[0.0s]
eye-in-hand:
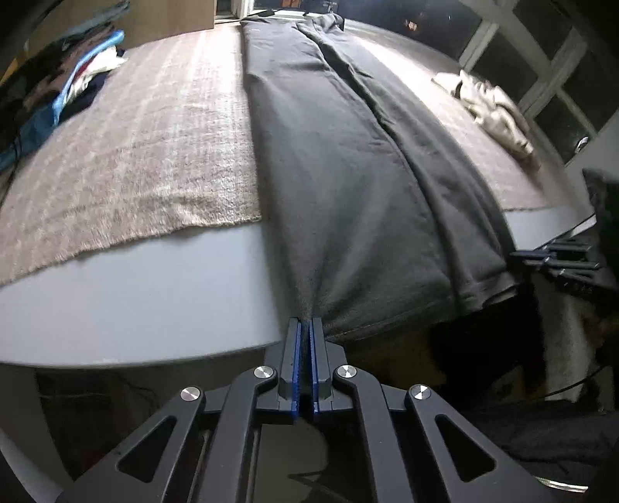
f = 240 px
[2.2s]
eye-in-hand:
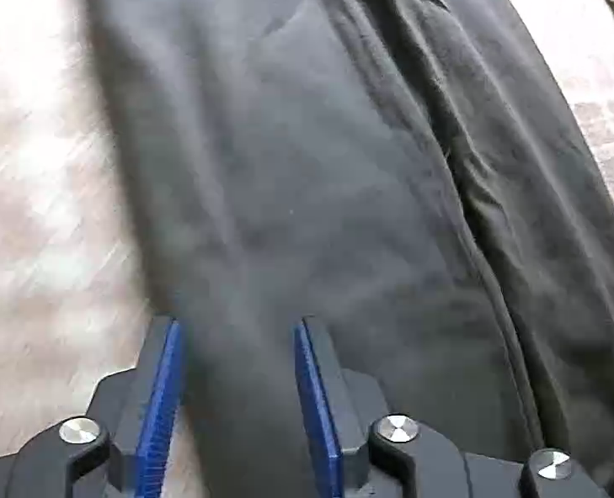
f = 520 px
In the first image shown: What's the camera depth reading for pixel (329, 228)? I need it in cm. 14.0 centimetres
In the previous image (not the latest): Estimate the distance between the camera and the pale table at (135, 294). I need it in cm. 10.9 centimetres
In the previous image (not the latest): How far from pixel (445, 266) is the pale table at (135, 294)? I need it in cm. 19.8 centimetres
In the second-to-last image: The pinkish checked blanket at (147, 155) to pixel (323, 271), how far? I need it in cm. 16.9 centimetres
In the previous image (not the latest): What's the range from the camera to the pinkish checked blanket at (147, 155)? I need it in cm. 15.0 centimetres
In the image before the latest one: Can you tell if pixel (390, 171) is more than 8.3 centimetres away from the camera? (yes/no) yes
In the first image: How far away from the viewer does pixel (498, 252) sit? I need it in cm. 16.4 centimetres
